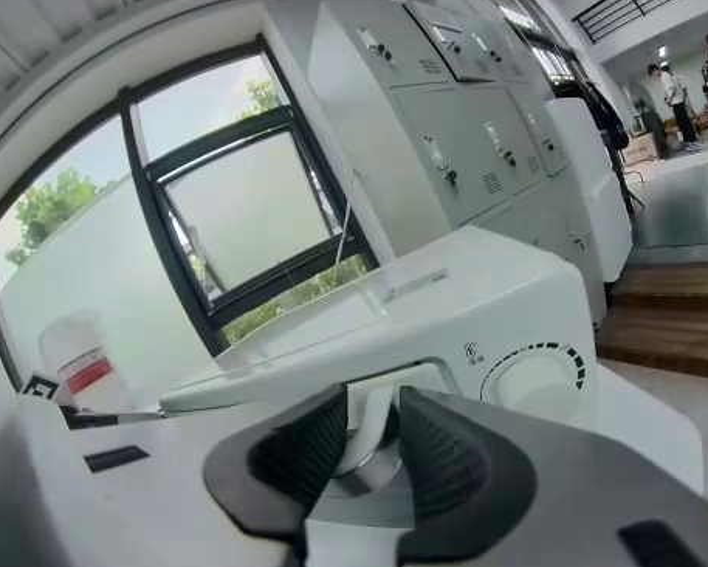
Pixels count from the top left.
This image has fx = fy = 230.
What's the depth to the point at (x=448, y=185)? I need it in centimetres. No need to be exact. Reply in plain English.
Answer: The point at (x=448, y=185) is at a depth of 59cm.
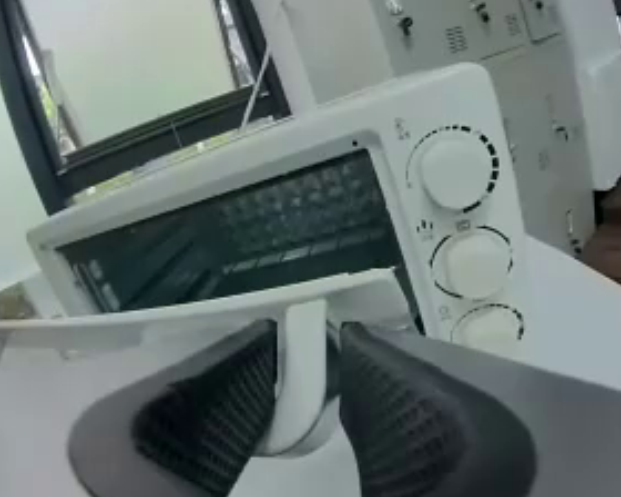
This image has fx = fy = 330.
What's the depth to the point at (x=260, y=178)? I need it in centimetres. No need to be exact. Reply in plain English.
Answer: The point at (x=260, y=178) is at a depth of 21cm.
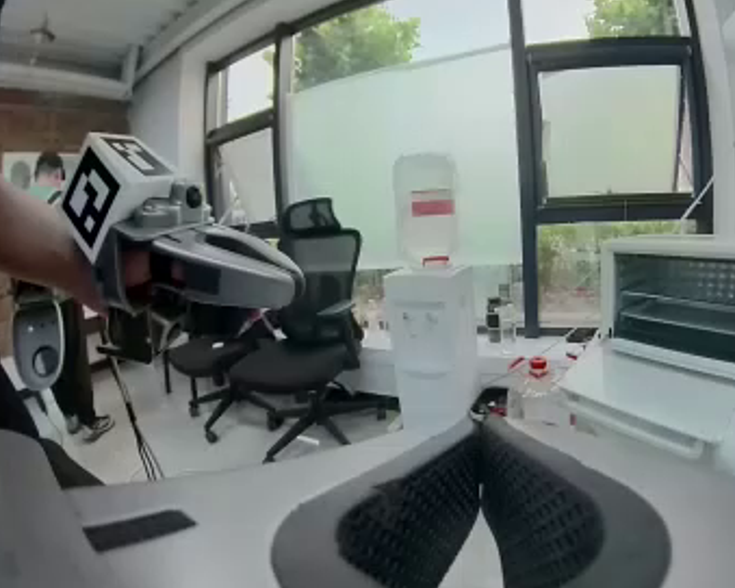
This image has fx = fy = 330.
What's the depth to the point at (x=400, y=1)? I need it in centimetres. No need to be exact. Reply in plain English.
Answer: The point at (x=400, y=1) is at a depth of 168cm.
